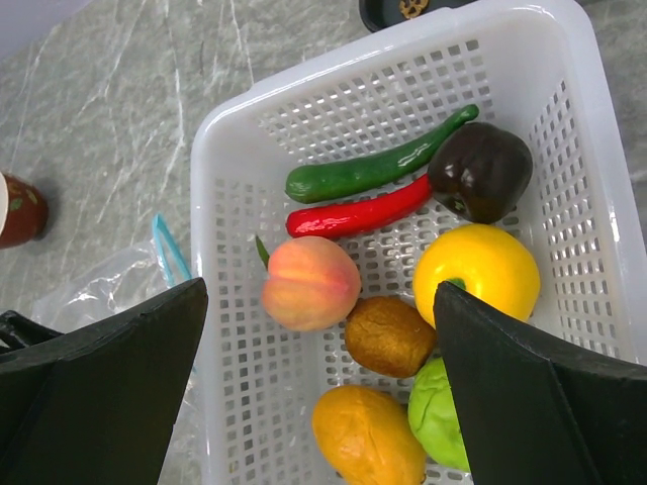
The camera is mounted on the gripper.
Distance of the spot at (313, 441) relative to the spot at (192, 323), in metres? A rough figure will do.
0.24 metres
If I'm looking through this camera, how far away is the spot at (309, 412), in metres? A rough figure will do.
0.34 metres
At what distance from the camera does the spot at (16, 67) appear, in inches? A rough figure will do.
27 inches
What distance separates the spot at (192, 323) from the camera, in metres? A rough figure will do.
0.14 metres
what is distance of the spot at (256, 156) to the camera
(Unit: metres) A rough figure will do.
0.33 metres
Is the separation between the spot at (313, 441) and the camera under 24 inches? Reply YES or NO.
YES
